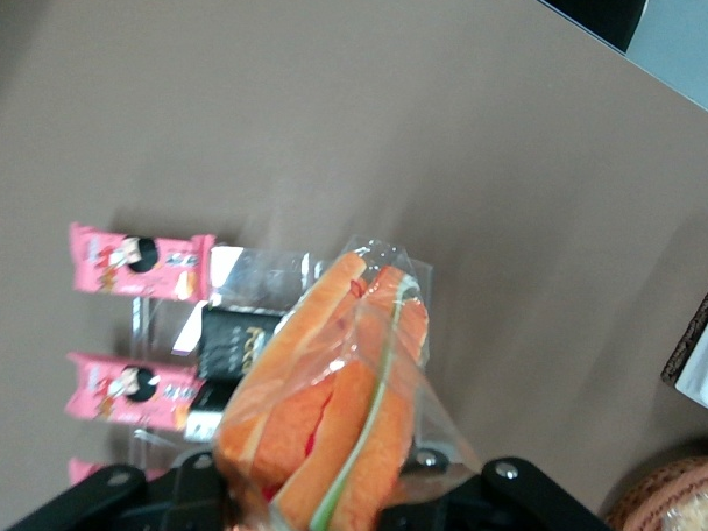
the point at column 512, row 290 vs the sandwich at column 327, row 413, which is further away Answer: the point at column 512, row 290
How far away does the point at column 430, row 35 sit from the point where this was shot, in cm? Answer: 42.1 centimeters
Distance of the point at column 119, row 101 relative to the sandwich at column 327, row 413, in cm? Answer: 41.3 centimeters
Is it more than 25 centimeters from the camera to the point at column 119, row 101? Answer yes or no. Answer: yes
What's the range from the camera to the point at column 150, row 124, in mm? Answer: 416 millimeters
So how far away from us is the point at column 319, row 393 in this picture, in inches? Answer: 4.7 inches
